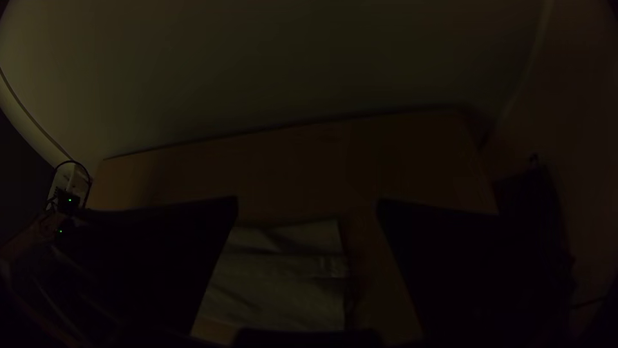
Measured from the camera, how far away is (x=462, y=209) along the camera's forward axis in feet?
0.989

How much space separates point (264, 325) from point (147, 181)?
0.468 metres

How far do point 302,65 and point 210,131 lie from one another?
294 millimetres

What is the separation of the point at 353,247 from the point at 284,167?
0.650ft

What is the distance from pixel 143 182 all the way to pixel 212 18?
467mm

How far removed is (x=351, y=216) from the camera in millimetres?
344

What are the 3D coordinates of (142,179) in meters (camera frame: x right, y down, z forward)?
(-0.464, 0.091, 0.490)

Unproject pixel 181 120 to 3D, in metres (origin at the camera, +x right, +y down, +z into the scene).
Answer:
(-0.314, -0.067, 0.486)

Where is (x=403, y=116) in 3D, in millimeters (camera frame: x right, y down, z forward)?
(204, -64, 437)

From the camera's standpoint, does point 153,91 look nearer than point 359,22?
No

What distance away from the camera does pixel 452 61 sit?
0.367 meters

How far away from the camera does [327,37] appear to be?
0.340m

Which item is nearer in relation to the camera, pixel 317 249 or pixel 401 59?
pixel 317 249

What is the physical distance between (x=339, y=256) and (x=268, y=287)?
12.3 cm

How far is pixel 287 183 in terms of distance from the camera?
0.403 m

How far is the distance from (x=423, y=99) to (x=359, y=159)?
226 mm

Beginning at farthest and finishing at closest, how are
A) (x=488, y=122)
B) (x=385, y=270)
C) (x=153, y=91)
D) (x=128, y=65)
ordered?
(x=488, y=122), (x=153, y=91), (x=128, y=65), (x=385, y=270)

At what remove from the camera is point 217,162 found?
46.5 centimetres

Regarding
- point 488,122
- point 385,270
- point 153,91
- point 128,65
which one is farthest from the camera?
point 488,122

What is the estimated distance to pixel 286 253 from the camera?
320mm

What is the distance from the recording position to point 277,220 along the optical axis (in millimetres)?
365

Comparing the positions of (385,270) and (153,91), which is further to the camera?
(153,91)

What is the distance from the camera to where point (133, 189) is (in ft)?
1.565
